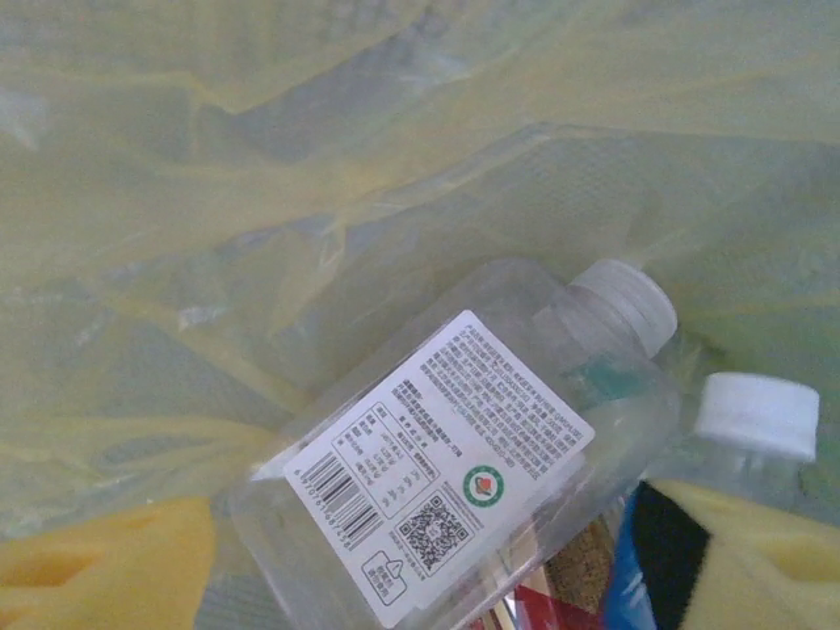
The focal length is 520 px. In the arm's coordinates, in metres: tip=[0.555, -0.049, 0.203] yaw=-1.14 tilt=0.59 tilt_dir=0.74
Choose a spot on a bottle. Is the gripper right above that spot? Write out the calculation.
Bottle: pixel (488, 432)
Spot straight below the gripper: (468, 450)
Gap right in the image: about 0.006 m
Gap up in the image: about 0.005 m
Image right, in the arm's axes = (cos(yaw), sin(yaw)) = (cos(-1.14), sin(-1.14)) = (0.418, -0.909)
Image up, in the arm's axes = (-sin(yaw), cos(yaw)) = (0.909, 0.418)
Move = gap right * image right + gap up * image up = 0.006 * (0.418, -0.909) + 0.005 * (0.909, 0.418) = (0.007, -0.003) m
New position = tip + move = (0.555, -0.049) + (0.007, -0.003) = (0.562, -0.052) m
Length of the move = sqrt(0.007^2 + (-0.003)^2) = 0.008 m
Lined up (within 0.02 m)? 0.008 < 0.02, so yes
